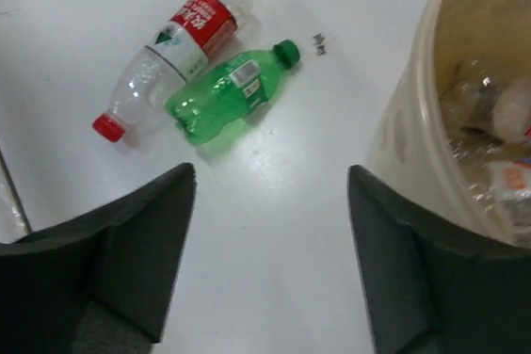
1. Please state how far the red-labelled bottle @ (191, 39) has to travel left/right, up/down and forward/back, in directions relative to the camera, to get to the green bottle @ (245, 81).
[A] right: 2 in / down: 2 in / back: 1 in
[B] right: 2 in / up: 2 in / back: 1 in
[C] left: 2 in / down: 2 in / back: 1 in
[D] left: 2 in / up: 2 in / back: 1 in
A
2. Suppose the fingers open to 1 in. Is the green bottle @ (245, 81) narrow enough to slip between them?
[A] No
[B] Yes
A
